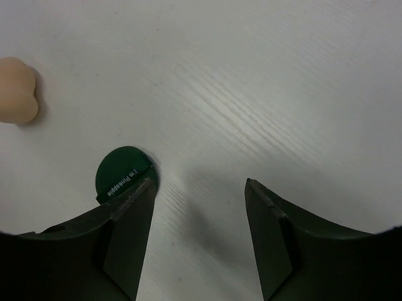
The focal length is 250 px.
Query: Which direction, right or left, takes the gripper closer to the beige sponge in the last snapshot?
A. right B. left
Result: B.
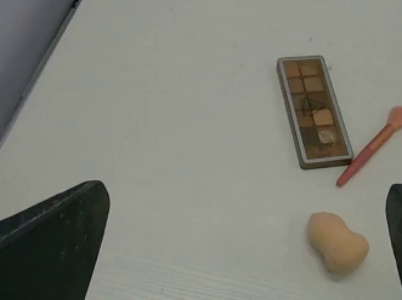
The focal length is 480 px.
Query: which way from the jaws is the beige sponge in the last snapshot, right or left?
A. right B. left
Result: A.
